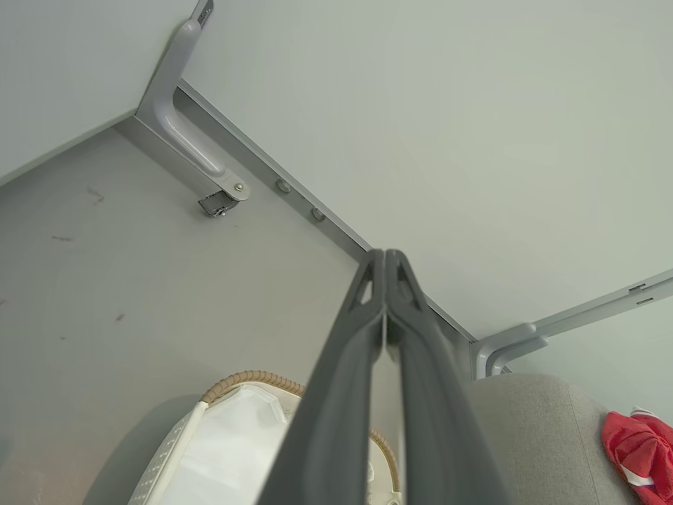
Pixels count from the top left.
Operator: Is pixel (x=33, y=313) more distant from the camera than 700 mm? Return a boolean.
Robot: false
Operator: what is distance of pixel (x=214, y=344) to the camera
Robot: ~542 mm
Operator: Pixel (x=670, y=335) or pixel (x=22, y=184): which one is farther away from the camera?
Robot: pixel (x=670, y=335)
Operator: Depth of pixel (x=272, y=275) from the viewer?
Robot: ~671 mm
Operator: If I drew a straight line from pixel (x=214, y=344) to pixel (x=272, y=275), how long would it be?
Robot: ~172 mm
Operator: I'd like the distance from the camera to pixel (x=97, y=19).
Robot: ~316 mm
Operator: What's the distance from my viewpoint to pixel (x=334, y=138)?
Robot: ~636 mm
